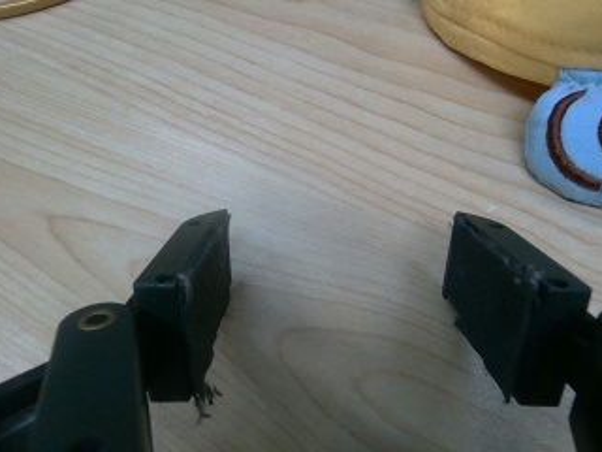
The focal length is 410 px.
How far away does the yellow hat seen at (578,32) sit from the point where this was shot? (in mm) 115
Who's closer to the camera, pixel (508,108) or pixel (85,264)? pixel (85,264)
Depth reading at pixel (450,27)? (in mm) 151
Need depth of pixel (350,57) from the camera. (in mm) 155
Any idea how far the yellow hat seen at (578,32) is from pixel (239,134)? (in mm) 104
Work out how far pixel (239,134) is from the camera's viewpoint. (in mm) 135
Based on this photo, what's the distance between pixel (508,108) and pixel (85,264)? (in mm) 145
